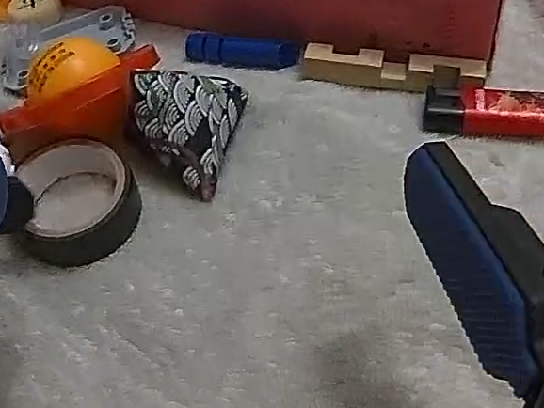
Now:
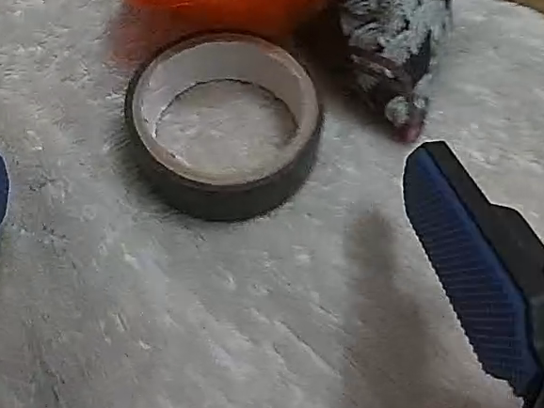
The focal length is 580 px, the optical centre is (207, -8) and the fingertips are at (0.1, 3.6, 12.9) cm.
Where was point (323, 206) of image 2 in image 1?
[143, 251]
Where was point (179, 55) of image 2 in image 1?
[37, 160]
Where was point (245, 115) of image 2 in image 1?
[89, 195]
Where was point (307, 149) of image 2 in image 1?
[117, 211]
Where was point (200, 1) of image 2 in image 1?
[47, 120]
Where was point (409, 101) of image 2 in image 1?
[198, 169]
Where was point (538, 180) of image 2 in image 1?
[320, 216]
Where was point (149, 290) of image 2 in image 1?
[23, 314]
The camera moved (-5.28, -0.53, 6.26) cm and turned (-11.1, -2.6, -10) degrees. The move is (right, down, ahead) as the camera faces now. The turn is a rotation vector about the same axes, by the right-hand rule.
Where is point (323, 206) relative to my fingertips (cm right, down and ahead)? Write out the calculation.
Match in image 1: (143, 251)
Lens distortion: too large to triangulate
Depth by eye ≈ 13.2 cm
Right of the camera ≈ 2.8 cm
Down from the camera ≈ 5.2 cm
Offset = (right, down, depth) − fingertips = (2.8, 5.2, 13.2) − (0.1, 3.6, 12.9) = (2.7, 1.6, 0.3) cm
Would the fingertips close on that exact spot? maybe
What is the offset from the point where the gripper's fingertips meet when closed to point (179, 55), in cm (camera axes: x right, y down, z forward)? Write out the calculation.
Match in image 1: (37, 160)
Lens distortion: too large to triangulate
Depth by eye ≈ 15.3 cm
Right of the camera = (x − centre x) × depth / focal length = (179 − 207) × 15.3 / 580 = -0.7 cm
Down from the camera = (y − centre y) × depth / focal length = (55 − (-8)) × 15.3 / 580 = 1.7 cm
Offset = (right, down, depth) − fingertips = (-0.7, 1.7, 15.3) − (0.1, 3.6, 12.9) = (-0.8, -1.9, 2.4) cm
Would the fingertips close on that exact spot? no
